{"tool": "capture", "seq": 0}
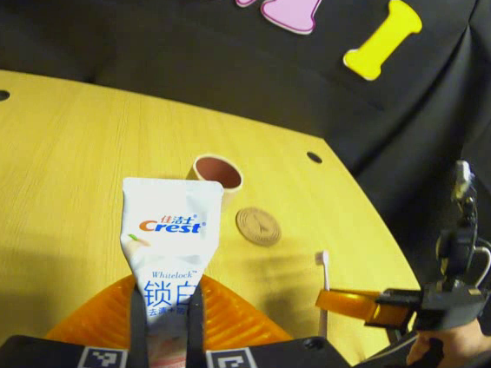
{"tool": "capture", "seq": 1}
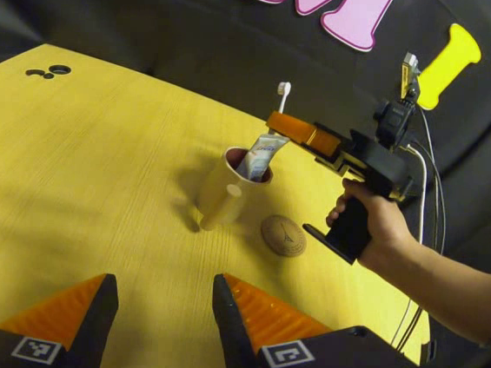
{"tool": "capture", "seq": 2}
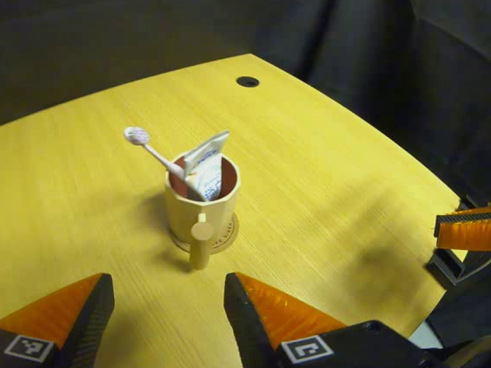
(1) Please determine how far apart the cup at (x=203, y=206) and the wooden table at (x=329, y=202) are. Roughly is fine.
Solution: Around 0.23 meters.
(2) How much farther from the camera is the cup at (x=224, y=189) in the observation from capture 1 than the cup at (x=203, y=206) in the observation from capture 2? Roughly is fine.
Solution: 0.06 meters.
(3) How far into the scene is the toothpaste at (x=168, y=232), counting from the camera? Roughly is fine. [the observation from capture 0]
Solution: Around 0.13 meters.
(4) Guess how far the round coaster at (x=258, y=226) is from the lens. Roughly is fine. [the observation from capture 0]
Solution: Around 0.49 meters.
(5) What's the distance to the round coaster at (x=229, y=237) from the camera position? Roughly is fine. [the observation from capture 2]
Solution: Around 0.35 meters.
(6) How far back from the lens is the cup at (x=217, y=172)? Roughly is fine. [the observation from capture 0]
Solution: Around 0.43 meters.
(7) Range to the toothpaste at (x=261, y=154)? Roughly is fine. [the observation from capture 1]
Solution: Around 0.34 meters.
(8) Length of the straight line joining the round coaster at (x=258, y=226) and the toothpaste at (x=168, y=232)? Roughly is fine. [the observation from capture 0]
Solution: Around 0.37 meters.
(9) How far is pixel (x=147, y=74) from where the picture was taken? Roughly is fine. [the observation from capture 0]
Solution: Around 0.58 meters.
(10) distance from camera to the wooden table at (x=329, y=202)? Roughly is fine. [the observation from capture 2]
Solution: Around 0.42 meters.
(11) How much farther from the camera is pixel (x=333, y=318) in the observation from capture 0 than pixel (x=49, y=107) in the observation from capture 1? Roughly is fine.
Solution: 0.08 meters.
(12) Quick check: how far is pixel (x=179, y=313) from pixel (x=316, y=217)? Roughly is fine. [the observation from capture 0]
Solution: Around 0.51 meters.
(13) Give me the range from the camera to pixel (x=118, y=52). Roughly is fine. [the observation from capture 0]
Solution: Around 0.51 meters.
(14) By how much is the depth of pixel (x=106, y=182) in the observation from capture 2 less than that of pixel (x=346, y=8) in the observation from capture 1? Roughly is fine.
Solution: 0.09 meters.
